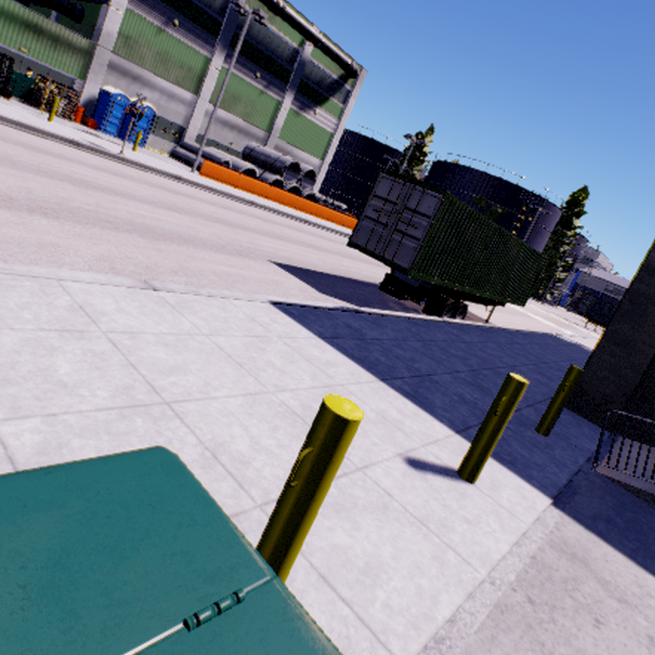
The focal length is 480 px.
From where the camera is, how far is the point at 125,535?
4.31 ft

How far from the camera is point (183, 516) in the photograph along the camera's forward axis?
147cm

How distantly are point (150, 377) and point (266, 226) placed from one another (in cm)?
1709

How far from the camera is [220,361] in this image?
5.20 meters

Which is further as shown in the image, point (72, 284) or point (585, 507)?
point (585, 507)

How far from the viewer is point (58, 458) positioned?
2.98 metres

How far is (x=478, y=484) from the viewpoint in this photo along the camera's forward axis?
5.06m

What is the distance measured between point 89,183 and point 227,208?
8.27 meters

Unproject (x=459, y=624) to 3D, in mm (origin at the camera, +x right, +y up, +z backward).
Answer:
(837, -1858, -3202)

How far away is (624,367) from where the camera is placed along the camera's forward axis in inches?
375

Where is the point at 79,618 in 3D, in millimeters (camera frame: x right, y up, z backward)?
(-532, -615, -1081)

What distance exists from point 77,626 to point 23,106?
3190cm

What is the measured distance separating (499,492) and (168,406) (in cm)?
345

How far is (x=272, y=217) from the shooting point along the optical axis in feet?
83.7

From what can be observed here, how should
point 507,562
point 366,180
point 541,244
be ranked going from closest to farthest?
point 507,562
point 541,244
point 366,180

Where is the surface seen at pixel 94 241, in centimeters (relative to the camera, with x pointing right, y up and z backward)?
(-410, 155, -824)

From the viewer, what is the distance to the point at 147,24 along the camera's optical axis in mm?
30453

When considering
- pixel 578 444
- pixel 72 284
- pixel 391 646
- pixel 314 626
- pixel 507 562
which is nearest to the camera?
pixel 314 626

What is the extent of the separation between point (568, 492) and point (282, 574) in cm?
477

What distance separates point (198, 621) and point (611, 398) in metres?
10.4

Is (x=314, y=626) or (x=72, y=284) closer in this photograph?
(x=314, y=626)

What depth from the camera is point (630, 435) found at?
32.5 feet

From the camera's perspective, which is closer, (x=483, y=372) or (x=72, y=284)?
(x=72, y=284)
